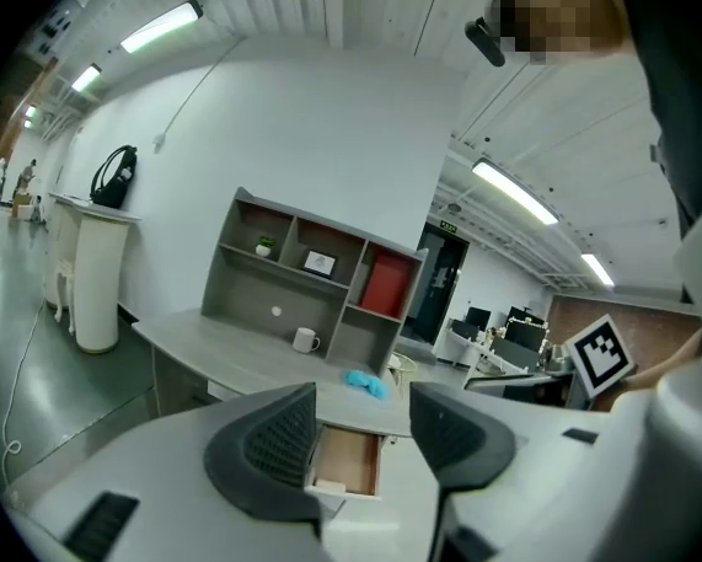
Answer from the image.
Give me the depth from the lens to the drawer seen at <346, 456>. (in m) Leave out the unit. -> 0.439
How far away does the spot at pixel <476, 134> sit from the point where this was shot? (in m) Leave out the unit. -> 1.407
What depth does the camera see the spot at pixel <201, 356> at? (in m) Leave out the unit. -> 0.489
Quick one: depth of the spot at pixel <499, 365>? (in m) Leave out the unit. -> 1.811
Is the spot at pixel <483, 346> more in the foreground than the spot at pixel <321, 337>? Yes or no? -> No.
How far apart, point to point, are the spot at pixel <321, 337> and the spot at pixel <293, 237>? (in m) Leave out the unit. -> 0.489
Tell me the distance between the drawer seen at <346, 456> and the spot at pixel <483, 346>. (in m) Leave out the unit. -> 2.825
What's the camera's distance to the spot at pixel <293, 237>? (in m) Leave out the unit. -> 0.794
